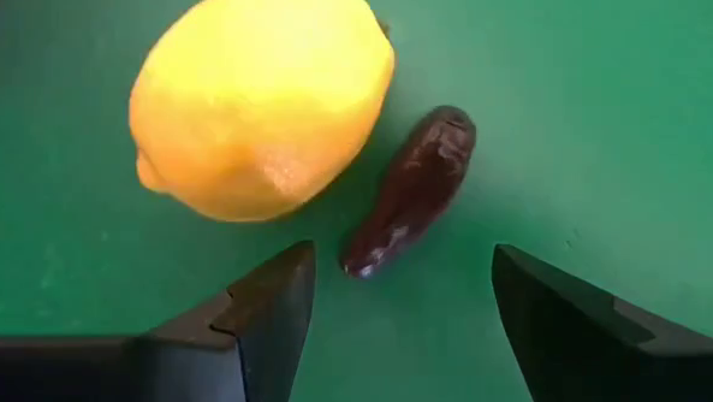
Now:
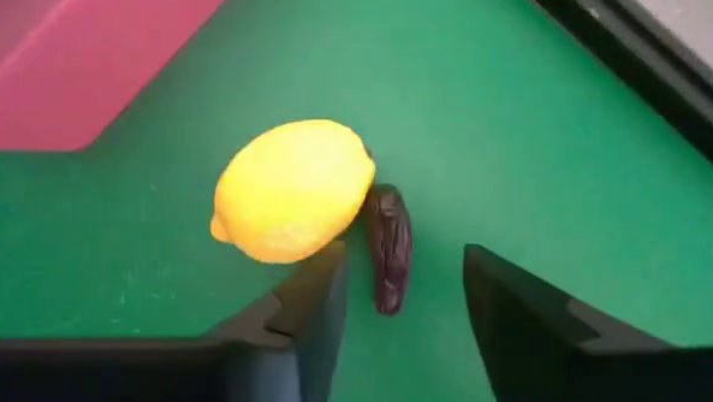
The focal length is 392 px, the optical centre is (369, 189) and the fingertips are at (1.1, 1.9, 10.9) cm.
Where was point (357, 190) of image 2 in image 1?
[368, 94]
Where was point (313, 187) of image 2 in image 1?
[292, 90]
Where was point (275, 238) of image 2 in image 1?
[239, 185]
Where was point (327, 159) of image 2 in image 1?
[314, 40]
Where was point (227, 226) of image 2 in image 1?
[158, 168]
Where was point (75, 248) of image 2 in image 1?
out of view
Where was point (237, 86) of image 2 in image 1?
out of view
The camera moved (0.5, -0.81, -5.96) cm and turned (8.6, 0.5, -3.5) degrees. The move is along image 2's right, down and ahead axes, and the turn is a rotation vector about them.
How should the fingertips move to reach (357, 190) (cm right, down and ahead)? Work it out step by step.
Match in image 1: (368, 94)
Lens distortion: small
Corrected for the turn = (368, 94) rotated by (-8.6, -0.5, 3.5) degrees = (369, 155)
Disparity in y = 155 − 190 = -35 px
Pixels from centre = 155 − 189 = -34 px
Depth = (focal length × move down − pixels from centre × move ahead) / disparity = (392 × (-0.81) − (-34) × (-5.96)) / (-35) = (-317.52 − 202.64) / (-35) = -520.16 / (-35) = 14.9 cm
Right of the camera = (x − centre x) × depth / focal length = (357 − 369) × 14.9 / 392 = -0.5 cm
Down from the camera = (y − centre y) × depth / focal length = (190 − 189) × 14.9 / 392 = 0.0 cm
Offset = (right, down, depth) − fingertips = (-0.5, 0.0, 14.9) − (1.1, 1.9, 10.9) = (-1.6, -1.9, 4.0) cm
Between the fingers? no
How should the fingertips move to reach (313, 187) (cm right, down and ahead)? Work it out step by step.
Match in image 1: (292, 90)
Lens distortion: small
Corrected for the turn = (292, 90) rotated by (-8.6, -0.5, 3.5) degrees = (295, 146)
Disparity in y = 146 − 187 = -41 px
Pixels from centre = 146 − 189 = -43 px
Depth = (focal length × move down − pixels from centre × move ahead) / disparity = (392 × (-0.81) − (-43) × (-5.96)) / (-41) = (-317.52 − 256.28) / (-41) = -573.8 / (-41) = 14.0 cm
Right of the camera = (x − centre x) × depth / focal length = (313 − 369) × 14.0 / 392 = -2.0 cm
Down from the camera = (y − centre y) × depth / focal length = (187 − 189) × 14.0 / 392 = -0.1 cm
Offset = (right, down, depth) − fingertips = (-2.0, -0.1, 14.0) − (1.1, 1.9, 10.9) = (-3.1, -2.0, 3.1) cm
Between the fingers? no
